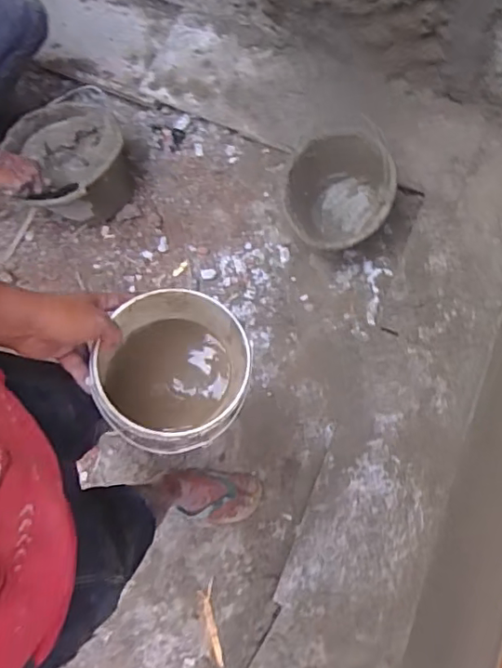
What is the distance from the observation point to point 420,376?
1.28 metres

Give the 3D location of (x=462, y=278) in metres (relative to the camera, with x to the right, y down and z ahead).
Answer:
(0.562, -0.151, 1.295)

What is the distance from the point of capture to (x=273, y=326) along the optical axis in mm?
1449

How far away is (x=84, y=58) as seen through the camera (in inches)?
64.82

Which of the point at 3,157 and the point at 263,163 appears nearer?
the point at 3,157

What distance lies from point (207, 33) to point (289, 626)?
5.122 ft

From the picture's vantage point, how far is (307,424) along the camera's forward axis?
1.35 m

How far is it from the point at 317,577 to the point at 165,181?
1092mm

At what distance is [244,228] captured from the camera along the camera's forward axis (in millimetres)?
1504

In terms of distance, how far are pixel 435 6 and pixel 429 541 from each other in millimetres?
1240

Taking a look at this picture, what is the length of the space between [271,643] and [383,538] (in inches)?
12.75

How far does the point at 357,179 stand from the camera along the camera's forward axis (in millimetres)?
1397

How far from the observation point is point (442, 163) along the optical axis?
51.32 inches

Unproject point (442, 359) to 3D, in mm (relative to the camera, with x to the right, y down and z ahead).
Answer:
(493, 54, 1273)

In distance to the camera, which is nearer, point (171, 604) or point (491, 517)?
point (491, 517)

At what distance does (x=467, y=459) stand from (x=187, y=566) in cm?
68.9

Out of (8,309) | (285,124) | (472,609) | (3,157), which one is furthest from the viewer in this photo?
(285,124)

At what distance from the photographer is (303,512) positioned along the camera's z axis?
1.29 metres

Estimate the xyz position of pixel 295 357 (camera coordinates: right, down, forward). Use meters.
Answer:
(0.142, 0.047, 1.417)

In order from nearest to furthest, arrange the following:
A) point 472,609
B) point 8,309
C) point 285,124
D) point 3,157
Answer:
point 8,309 → point 472,609 → point 3,157 → point 285,124

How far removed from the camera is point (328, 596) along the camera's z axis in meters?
1.23

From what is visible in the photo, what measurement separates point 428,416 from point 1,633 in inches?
40.00

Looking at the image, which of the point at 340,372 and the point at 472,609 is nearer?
the point at 472,609
